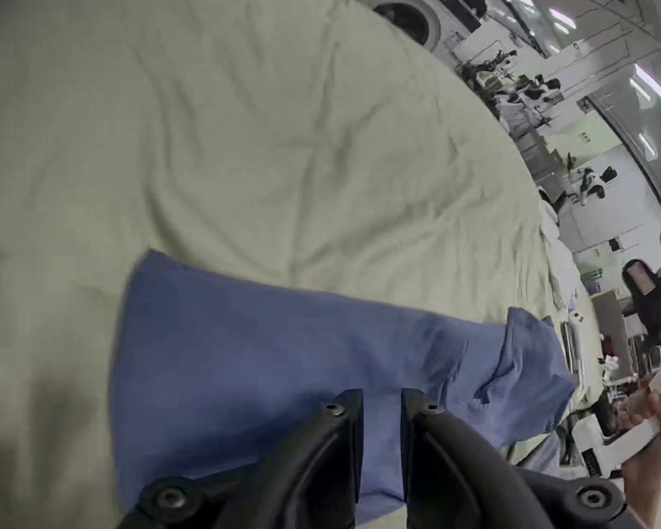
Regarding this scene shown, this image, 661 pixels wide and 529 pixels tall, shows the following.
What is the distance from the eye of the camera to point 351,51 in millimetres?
315

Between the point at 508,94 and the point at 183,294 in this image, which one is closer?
the point at 183,294

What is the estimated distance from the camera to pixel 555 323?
42.9cm

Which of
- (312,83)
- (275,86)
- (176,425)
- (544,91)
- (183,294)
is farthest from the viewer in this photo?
(544,91)

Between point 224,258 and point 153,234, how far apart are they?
41 mm

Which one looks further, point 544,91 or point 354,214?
point 544,91

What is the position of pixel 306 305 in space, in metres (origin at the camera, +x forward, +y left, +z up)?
(0.149, 0.014, -0.022)

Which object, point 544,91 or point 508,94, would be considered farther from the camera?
point 508,94

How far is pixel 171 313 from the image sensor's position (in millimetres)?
111

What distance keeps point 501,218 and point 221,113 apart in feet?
1.467

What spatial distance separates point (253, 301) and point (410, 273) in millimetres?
135

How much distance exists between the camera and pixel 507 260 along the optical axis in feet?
1.167

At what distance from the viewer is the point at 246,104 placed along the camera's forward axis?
0.179 m

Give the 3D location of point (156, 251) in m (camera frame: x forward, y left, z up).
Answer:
(0.120, 0.088, 0.007)

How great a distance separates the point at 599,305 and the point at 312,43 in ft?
12.791

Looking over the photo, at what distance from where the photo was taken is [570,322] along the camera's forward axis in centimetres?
47.8

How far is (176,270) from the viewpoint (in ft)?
0.396

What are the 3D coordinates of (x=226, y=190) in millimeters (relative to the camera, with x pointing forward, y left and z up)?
(152, 63, 44)

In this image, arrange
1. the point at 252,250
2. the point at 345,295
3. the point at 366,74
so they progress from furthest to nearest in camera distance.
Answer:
1. the point at 366,74
2. the point at 345,295
3. the point at 252,250

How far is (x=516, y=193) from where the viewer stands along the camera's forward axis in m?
0.543

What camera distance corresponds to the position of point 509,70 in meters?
4.294

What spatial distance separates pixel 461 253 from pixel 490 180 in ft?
0.895

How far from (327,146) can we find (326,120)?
1.30 inches
